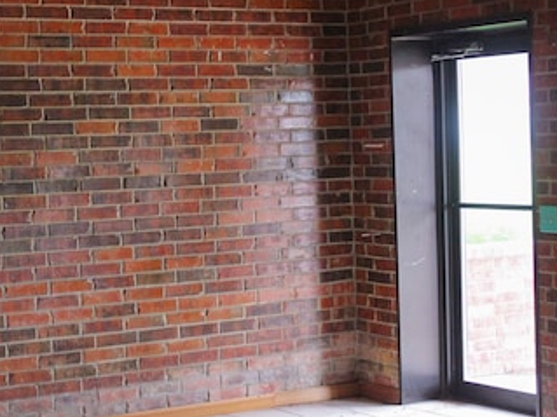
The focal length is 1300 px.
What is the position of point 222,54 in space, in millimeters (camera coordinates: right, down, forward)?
(-317, -872, 7402)

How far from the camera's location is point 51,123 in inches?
271

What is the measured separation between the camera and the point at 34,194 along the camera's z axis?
22.5ft

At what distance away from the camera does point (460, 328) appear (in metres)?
7.65

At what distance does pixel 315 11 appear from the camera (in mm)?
7753

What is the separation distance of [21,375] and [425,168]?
260 centimetres

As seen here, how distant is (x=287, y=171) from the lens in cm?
765

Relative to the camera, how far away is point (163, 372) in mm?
7255

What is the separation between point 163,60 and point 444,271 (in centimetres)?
206

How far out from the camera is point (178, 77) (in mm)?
7248

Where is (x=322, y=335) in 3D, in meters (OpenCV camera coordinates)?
(0.26, 0.76, 7.81)

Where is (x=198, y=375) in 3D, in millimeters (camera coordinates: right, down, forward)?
(-453, 945, 7368)

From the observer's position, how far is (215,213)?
7.39 metres

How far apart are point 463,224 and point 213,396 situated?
5.77ft

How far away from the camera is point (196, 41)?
288 inches

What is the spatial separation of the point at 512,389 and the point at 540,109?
5.50ft

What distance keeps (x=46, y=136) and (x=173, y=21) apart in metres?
0.99

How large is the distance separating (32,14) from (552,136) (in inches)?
108
